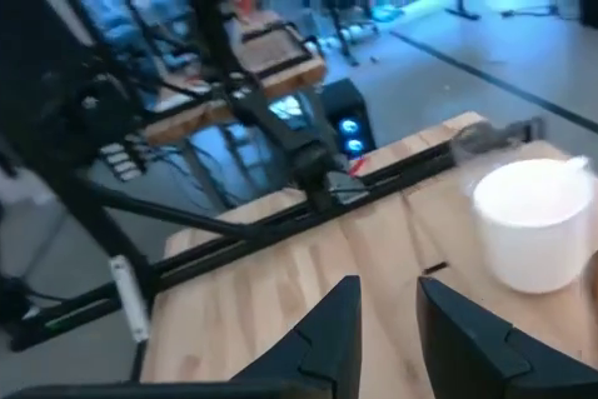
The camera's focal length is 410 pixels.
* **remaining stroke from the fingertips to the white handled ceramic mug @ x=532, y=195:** 0.219 meters
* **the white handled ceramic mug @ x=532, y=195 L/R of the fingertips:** Right
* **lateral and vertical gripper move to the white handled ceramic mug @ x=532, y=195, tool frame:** 0.127 meters right; 0.037 meters down
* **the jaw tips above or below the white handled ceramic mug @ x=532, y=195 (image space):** Below
